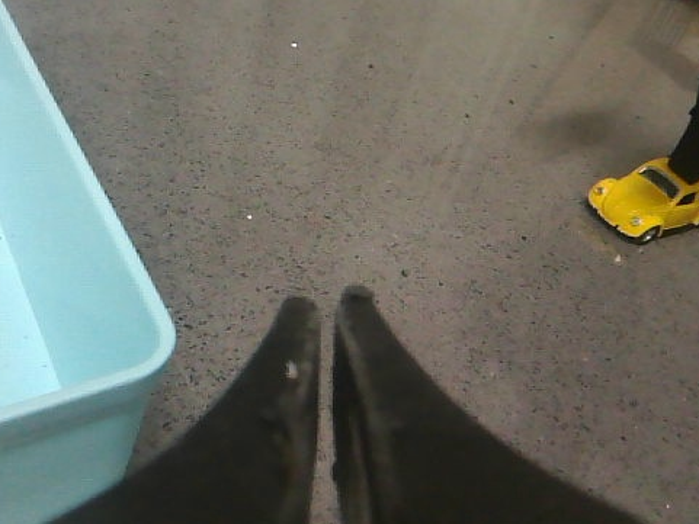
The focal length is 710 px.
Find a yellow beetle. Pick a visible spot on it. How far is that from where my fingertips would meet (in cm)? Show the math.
Where the fingertips would meet: at (323, 382), depth ≈ 11.6 cm
Yellow beetle: at (650, 201), depth ≈ 45.7 cm
Ahead = object depth - fingertip depth = 45.7 - 11.6 = 34.1 cm
Right of the fingertips ≈ 20.6 cm
Down from the fingertips ≈ -1.9 cm
Distance = sqrt(ahead^2 + right^2 + down^2) = sqrt(34.1^2 + 20.6^2 + (-1.9)^2) = 39.9 cm
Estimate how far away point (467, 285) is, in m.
0.402
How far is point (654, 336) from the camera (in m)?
0.411
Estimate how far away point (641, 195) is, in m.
0.460
